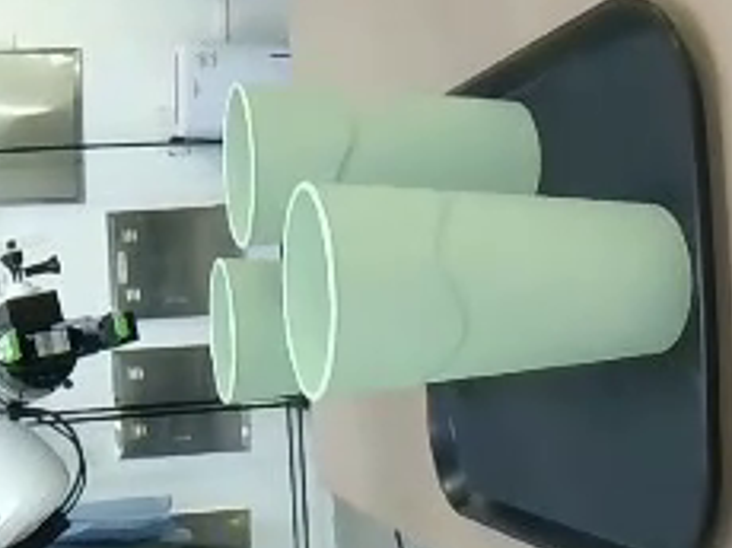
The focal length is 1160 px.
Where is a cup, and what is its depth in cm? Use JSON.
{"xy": [288, 135], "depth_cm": 55.2}
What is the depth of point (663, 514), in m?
0.494
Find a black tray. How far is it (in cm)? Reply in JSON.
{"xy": [587, 463], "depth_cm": 57.0}
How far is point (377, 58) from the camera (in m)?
0.869
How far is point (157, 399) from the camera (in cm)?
435.8
